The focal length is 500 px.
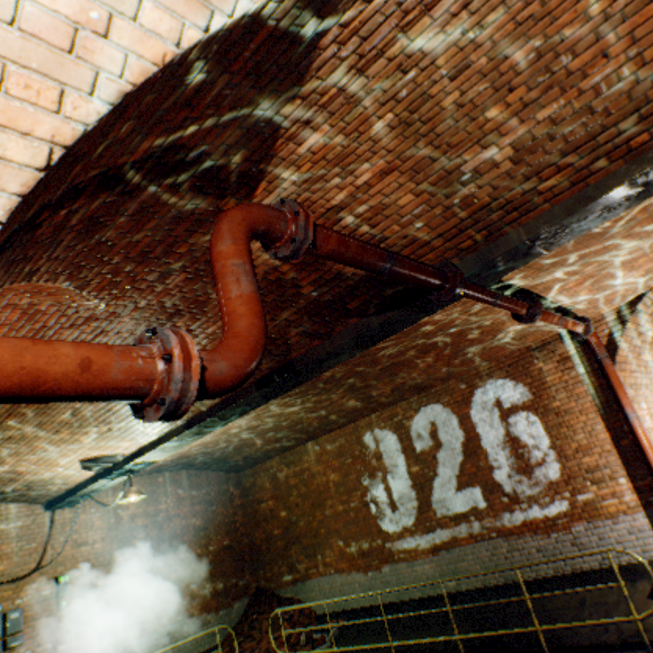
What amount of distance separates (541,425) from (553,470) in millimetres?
786

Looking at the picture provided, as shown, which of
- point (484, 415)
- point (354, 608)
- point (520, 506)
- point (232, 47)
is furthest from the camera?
point (354, 608)

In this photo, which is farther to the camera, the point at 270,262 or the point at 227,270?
the point at 270,262

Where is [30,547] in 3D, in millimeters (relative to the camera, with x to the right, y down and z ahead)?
(-5796, 4332, 10308)

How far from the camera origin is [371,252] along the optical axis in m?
3.67

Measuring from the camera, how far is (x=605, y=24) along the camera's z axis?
9.35 feet

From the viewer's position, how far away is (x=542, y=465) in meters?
8.75

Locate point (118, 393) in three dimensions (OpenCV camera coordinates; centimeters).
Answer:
(-76, 24, 189)

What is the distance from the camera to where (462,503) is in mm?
9702

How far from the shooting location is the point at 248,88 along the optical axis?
2.50 metres

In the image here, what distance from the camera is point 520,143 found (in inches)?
142

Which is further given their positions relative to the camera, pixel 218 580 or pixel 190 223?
pixel 218 580

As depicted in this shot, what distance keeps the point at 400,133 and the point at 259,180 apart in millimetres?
1027

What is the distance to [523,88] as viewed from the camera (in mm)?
3185

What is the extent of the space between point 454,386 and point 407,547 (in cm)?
351

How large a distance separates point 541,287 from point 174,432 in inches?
233

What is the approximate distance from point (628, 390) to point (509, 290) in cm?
286

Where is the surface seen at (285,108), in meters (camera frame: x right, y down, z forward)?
(-0.23, -1.26, 2.87)

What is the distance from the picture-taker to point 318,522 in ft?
39.9

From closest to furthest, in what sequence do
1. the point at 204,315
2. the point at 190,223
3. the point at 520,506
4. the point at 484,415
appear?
the point at 190,223 < the point at 204,315 < the point at 520,506 < the point at 484,415

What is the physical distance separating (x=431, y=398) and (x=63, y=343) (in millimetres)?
9255

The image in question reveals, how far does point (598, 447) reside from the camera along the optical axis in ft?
26.8

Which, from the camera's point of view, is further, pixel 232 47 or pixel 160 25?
pixel 232 47
